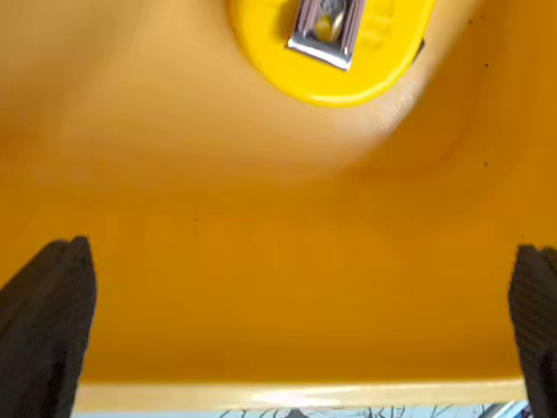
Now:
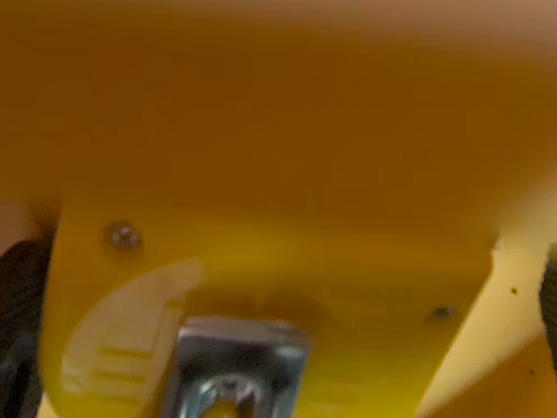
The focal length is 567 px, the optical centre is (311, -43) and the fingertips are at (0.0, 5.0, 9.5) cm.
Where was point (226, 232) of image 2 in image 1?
out of view
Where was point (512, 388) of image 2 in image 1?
[474, 77]
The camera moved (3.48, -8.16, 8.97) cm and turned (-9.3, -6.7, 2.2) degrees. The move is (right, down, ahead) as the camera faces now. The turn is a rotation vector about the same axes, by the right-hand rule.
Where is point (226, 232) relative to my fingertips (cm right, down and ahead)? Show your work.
Match in image 1: out of view, so can't triangulate
Depth by eye ≈ 7.8 cm
Right of the camera ≈ -1.2 cm
Down from the camera ≈ 3.5 cm
From the fingertips = (right, down, depth) − fingertips = (-1.2, 3.5, 7.8) − (0.0, 5.0, 9.5) = (-1.2, -1.5, -1.7) cm
Between the fingers? no
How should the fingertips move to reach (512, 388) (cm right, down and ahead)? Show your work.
Match in image 1: (474, 77)
Lens distortion: small
Corrected for the turn = (474, 77) rotated by (9.3, 6.7, -2.2) degrees = (547, -22)
Parallax in y = -22 − 388 = -410 px
Pixels from centre = -22 − (-43) = 21 px
Depth = (focal length × move down − pixels from centre × move ahead) ÷ parallax = (567 × (-8.16) − 21 × 8.97) ÷ (-410) = (-4626.72 − 188.37) ÷ (-410) = -4815.09 ÷ (-410) = 11.7 cm
Right of the camera ≈ 4.2 cm
Down from the camera ≈ 8.3 cm
From the fingertips = (right, down, depth) − fingertips = (4.2, 8.3, 11.7) − (0.0, 5.0, 9.5) = (4.2, 3.3, 2.2) cm
Between the fingers? no
